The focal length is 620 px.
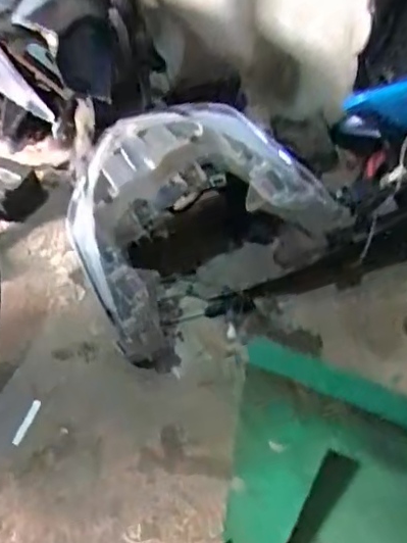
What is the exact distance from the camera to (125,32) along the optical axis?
3.969 feet

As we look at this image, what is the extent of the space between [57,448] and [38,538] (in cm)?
13.7

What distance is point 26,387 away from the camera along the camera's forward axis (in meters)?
0.972

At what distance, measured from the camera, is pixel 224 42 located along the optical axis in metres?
1.273

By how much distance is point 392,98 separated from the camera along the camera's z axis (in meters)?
1.080

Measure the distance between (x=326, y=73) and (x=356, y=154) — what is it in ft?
0.567

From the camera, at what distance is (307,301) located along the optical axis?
3.578ft

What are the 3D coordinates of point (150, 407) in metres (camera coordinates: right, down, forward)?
(-0.084, 0.215, 0.953)

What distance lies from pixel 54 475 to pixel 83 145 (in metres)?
0.624

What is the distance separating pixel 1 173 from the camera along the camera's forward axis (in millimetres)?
1191

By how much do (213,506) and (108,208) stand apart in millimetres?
482

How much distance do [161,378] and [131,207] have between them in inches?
11.01

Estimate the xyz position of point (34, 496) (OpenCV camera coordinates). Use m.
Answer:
(-0.249, 0.332, 0.866)

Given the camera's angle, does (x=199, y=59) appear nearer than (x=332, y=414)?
No

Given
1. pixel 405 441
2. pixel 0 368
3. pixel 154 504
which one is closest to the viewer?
pixel 405 441

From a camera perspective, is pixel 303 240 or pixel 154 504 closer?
pixel 154 504

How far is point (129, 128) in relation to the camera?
3.433 ft

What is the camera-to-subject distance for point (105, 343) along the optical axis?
1020 mm

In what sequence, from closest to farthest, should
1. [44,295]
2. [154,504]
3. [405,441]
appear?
1. [405,441]
2. [154,504]
3. [44,295]

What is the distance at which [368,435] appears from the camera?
347 mm

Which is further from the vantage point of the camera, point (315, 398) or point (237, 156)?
point (237, 156)

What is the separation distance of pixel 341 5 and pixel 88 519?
957mm

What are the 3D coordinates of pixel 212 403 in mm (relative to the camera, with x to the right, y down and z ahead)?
(13, 203, 939)
